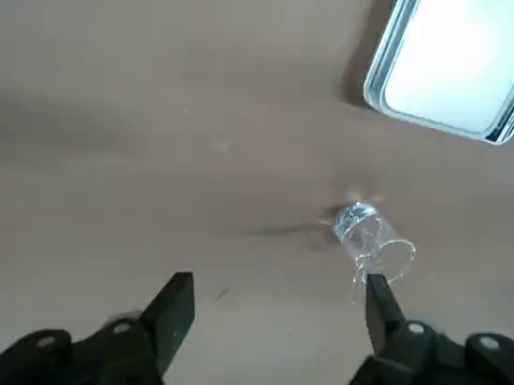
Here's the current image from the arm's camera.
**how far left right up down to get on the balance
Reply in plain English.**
15.2 centimeters right and 13.8 centimeters up, then it's aligned.

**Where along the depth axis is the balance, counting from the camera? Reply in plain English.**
Somewhere near 31.1 centimeters.

